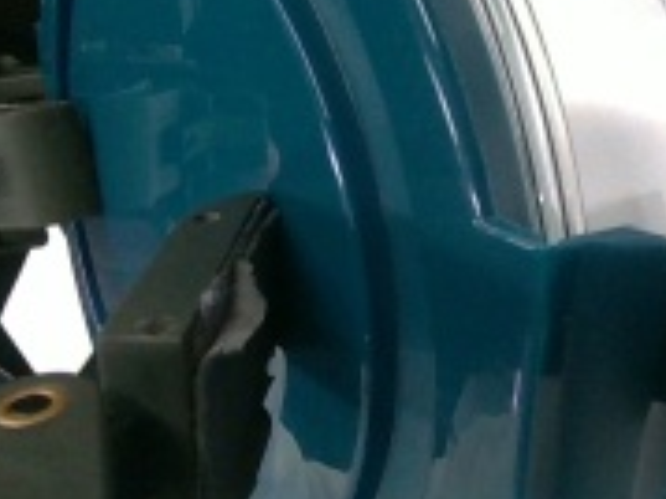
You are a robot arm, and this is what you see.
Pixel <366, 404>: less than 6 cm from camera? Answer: nope
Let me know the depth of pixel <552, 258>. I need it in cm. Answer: 6.7 cm
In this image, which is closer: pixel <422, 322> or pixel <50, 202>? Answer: pixel <422, 322>
